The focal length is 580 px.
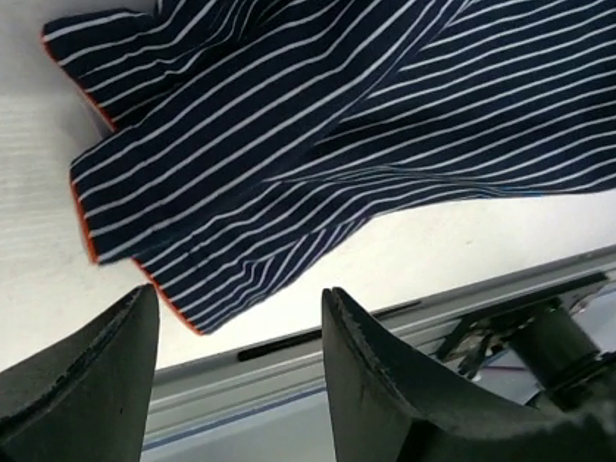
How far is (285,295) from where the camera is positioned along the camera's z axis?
320 mm

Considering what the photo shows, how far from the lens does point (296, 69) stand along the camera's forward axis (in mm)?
172

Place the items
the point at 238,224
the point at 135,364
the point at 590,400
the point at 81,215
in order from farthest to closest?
the point at 590,400
the point at 238,224
the point at 81,215
the point at 135,364

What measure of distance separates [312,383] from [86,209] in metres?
0.319

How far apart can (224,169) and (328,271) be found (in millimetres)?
160

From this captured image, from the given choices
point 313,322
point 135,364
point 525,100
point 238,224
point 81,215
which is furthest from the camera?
point 313,322

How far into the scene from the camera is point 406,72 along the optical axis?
0.694ft

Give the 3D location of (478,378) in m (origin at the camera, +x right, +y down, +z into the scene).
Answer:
(0.178, 0.155, 0.620)

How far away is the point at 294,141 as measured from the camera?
7.03 inches

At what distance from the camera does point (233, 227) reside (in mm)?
224

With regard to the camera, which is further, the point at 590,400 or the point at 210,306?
the point at 590,400

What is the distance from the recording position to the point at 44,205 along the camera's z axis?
0.636 feet

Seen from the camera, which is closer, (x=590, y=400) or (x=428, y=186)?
(x=428, y=186)

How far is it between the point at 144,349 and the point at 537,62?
195 millimetres

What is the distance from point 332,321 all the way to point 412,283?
0.270 metres

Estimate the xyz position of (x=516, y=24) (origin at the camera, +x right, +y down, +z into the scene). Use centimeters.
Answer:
(7.9, -7.8, 22.5)

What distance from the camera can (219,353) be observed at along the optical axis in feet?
1.141

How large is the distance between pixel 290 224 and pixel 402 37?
0.295ft

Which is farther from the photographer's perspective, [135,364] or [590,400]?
[590,400]

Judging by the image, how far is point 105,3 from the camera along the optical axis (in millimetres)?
153

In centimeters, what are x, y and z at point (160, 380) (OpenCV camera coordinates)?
(-8.7, 8.8, 33.5)

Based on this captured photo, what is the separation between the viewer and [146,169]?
0.549 feet

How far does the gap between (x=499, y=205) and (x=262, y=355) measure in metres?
0.176
